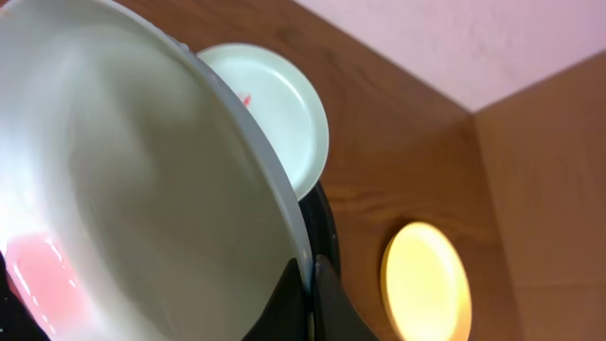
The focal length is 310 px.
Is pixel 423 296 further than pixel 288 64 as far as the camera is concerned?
Yes

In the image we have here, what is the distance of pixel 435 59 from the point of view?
626 millimetres

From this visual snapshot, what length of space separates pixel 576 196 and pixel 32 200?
768mm

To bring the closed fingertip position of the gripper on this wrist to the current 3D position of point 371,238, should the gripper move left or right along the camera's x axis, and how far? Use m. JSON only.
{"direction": "right", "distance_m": 0.101}

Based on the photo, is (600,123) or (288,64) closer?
(288,64)

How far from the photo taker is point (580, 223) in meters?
0.553

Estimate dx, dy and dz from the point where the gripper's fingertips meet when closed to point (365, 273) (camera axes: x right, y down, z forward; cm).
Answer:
(8.6, 10.3, 31.2)

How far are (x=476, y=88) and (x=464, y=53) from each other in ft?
0.419

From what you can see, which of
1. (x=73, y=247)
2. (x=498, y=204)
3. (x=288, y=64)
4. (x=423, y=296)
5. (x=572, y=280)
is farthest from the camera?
(x=498, y=204)

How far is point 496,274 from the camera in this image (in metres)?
0.593

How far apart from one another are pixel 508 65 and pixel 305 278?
74.2 cm

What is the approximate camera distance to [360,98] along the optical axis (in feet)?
1.744

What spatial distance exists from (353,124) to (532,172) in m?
0.428

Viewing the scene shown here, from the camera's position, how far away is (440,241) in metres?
0.506

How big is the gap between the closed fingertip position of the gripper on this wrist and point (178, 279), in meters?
0.068

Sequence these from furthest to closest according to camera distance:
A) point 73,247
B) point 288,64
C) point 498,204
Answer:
point 498,204, point 288,64, point 73,247

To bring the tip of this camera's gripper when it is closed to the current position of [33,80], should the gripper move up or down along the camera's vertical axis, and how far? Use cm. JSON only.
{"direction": "up", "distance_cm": 6.9}

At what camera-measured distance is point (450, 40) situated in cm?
58.1

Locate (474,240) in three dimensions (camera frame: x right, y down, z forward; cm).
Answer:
(33.7, 13.7, 58.9)

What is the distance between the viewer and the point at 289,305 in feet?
0.214

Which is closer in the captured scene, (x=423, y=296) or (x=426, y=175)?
(x=423, y=296)

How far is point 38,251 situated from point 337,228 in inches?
12.23

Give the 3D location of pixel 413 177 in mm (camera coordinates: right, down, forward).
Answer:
(199, 15, 541)

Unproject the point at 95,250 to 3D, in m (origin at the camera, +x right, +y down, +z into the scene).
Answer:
(-0.100, 0.040, 0.149)

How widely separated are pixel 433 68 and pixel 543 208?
357mm

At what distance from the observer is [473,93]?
713 millimetres

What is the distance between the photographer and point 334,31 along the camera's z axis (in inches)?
21.91
